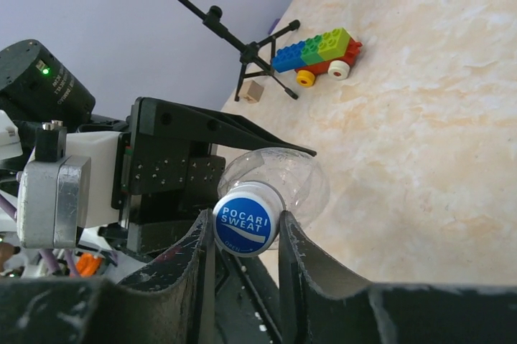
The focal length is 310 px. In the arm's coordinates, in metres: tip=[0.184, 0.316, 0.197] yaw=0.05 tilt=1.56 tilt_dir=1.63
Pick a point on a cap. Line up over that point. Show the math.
Cap: pixel (248, 209)
Going straight down, the gripper lands at: (415, 300)
Offset right in the picture ≈ 0.014 m (measured in the arm's xy plane; from this camera angle, the point appears left of the landing spot)
Offset up in the picture ≈ -0.009 m (measured in the arm's xy plane; from this camera angle, the point appears above the landing spot)
Picture right, in the arm's axes = (cos(yaw), sin(yaw)) = (cos(0.05), sin(0.05)) = (0.999, 0.050)
Picture up, in the arm's axes = (-sin(yaw), cos(yaw)) = (-0.050, 0.999)
Move = offset right × picture right + offset up × picture up = 0.014 × (0.999, 0.050) + (-0.009) × (-0.050, 0.999) = (0.014, -0.008) m
Target = tip + move = (0.184, 0.316) + (0.014, -0.008) = (0.198, 0.308) m
Length of the move = √(0.014² + (-0.008)²) = 0.016 m
Lined up to begin with (within 0.02 m)? 0.016 < 0.02, so yes
